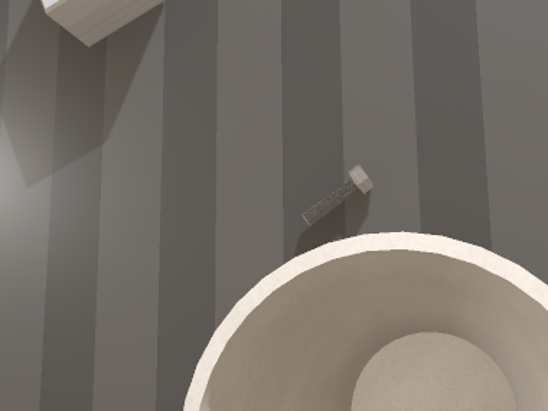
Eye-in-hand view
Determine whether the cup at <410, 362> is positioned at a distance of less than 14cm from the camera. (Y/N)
N

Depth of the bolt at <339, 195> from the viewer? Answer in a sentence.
It's 19.8cm away.

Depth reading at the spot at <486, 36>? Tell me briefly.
About 20.0cm from the camera.

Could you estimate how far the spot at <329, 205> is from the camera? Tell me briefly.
19.9cm or so.

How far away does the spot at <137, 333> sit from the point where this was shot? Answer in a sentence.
The camera is 21.5cm from the spot at <137, 333>.

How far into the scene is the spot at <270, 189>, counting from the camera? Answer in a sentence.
That's 21.2cm.

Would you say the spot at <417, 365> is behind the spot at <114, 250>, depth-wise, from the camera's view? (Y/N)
N

